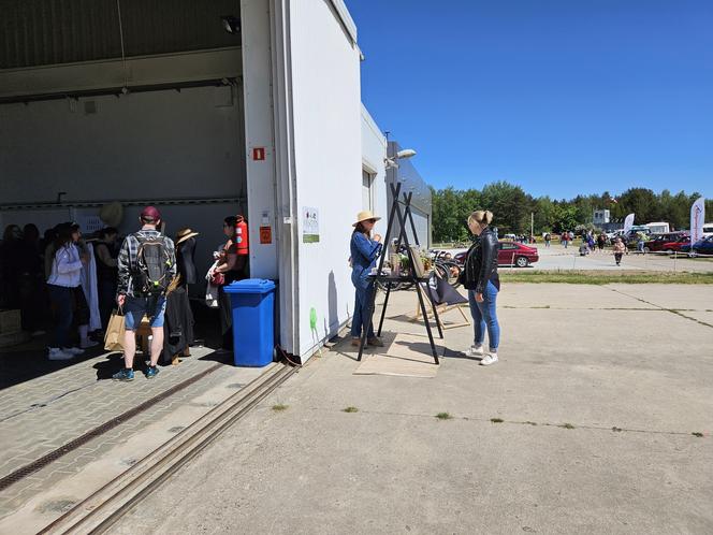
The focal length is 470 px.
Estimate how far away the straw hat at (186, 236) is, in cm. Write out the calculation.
Endpoints: (176, 242), (198, 233)
Physical size ≈ 31.9 cm
Size in the image = √((198 - 176)² + (242 - 233)²) = 24 px
Depth = focal length × physical size / size in the image = 470 × 31.9 / 24 = 624.7 cm
